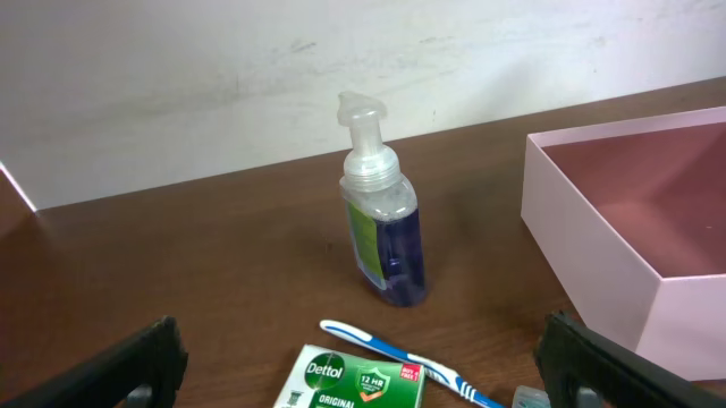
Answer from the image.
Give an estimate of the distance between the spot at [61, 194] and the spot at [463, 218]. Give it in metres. 0.673 metres
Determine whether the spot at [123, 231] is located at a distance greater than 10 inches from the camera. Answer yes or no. yes
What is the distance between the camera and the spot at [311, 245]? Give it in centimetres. 41.9 centimetres
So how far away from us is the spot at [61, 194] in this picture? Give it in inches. 24.9 inches
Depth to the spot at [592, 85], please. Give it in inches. 23.8 inches
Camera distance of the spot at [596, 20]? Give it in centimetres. 55.1 centimetres
